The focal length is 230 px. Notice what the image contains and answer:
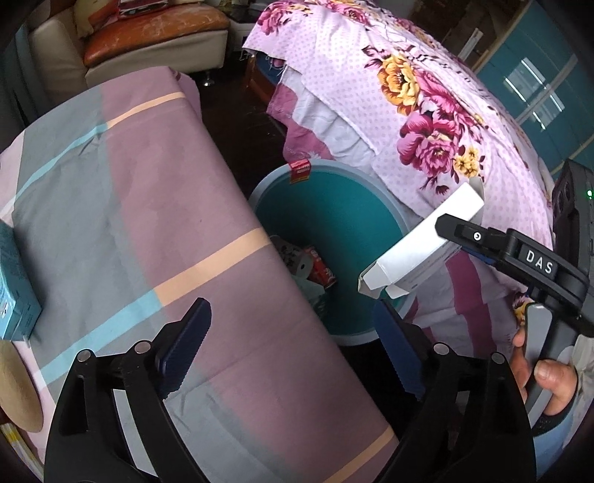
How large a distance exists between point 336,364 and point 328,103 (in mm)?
446

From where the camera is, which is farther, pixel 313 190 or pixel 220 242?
pixel 313 190

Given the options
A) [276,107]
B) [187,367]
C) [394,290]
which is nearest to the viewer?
[187,367]

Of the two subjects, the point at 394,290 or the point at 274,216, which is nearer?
the point at 394,290

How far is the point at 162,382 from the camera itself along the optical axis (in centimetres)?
6.1

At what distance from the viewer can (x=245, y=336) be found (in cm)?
14.3

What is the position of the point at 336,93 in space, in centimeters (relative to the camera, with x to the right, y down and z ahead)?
(9.0, -29.0, 37.2)

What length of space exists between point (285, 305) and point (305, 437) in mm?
108

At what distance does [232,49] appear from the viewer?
885mm

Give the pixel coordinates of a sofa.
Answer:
(148,40)

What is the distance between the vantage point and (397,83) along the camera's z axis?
282 mm

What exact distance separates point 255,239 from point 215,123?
3.057 ft

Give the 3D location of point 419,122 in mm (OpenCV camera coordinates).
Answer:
(196, -182, 273)

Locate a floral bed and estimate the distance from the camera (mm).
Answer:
[419, 104], 262 mm

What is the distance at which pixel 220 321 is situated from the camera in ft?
0.468

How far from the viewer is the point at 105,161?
156mm

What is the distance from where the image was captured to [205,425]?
111 millimetres

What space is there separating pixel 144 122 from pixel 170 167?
82mm

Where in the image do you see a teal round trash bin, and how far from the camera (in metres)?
(375,226), 0.344 metres

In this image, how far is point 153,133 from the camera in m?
0.180

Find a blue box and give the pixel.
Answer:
[14, 282]
